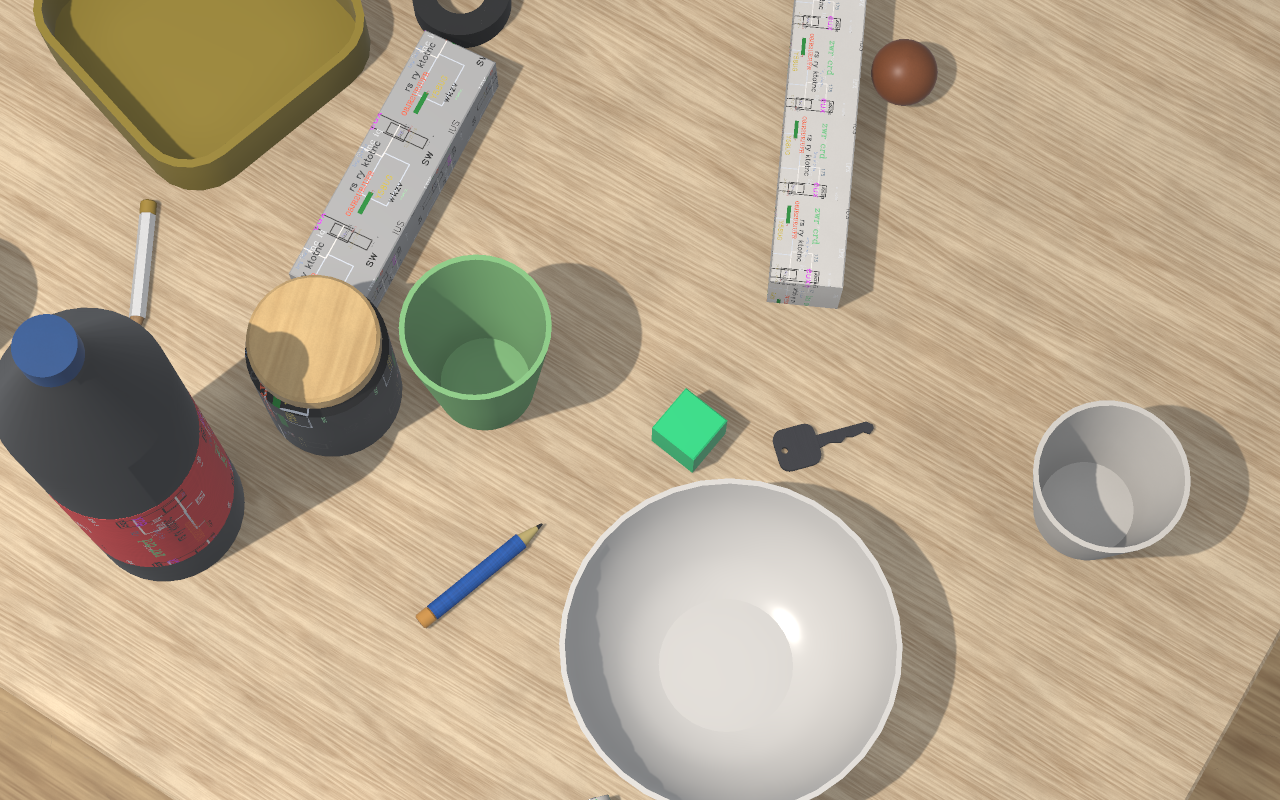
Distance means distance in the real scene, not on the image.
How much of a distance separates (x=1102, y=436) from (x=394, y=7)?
500 mm

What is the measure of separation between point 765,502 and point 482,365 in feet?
0.63

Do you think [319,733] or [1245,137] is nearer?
[319,733]

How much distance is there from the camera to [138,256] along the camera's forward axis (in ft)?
4.64

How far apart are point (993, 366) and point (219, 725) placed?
0.49 metres

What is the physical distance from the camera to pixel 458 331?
54.74 inches

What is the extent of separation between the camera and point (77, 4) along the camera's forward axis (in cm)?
146.7

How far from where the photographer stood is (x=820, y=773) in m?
1.30

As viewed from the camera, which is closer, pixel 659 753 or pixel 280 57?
pixel 659 753

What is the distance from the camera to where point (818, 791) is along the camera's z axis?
1275 millimetres

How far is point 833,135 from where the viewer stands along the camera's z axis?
1408 mm

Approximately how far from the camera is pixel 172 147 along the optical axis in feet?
4.73

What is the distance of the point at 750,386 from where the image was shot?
1.41 meters

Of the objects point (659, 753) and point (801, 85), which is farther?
point (801, 85)

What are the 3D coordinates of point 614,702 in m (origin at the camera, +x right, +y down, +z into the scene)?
(-0.014, 0.168, 1.332)

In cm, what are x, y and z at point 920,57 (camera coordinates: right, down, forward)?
(16.6, -20.3, 142.4)

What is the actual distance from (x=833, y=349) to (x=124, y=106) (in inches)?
17.75

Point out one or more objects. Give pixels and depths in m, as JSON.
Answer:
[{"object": "box", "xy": [817, 153], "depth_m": 1.404}, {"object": "jar", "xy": [323, 365], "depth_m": 1.294}]
